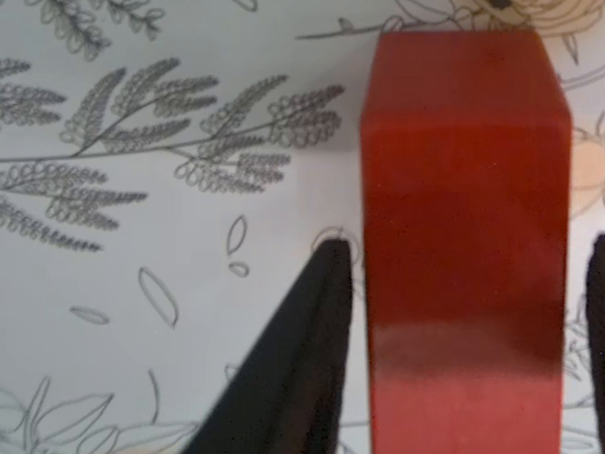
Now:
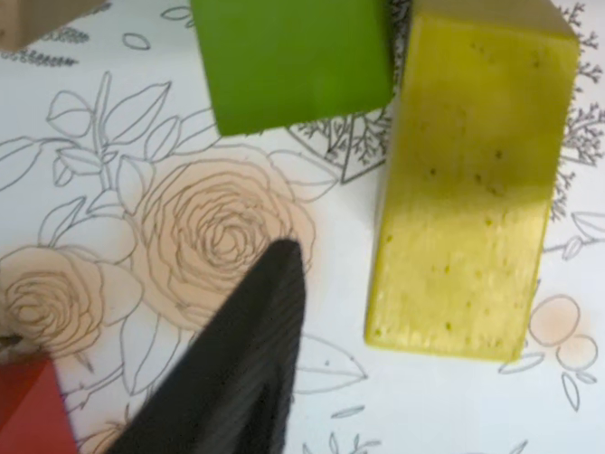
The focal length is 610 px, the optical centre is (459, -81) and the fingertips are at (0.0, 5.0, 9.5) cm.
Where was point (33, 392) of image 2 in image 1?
[529, 71]
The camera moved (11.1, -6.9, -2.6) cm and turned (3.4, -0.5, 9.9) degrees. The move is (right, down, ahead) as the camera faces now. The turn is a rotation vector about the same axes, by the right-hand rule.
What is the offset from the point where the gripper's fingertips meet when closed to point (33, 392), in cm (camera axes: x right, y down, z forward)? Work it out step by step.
Same point in image 1: (529, 71)
Lens distortion: small
Corrected for the turn = (529, 71) rotated by (-3.4, 0.5, -9.9) degrees = (564, 95)
Disparity in x = 564 - 33 = 531 px
Pixels from centre = 564 - 459 = 105 px
Depth = (focal length · move right - pixels from centre · move ahead) / disparity = (610 · 11.1 - 105 · (-2.6)) / 531 = (6771 - (-273)) / 531 = 7044 / 531 = 13.3 cm
Right of the camera ≈ -9.3 cm
Down from the camera ≈ 9.7 cm
Offset = (right, down, depth) - fingertips = (-9.3, 9.7, 13.3) - (0.0, 5.0, 9.5) = (-9.3, 4.7, 3.8) cm
Between the fingers? no
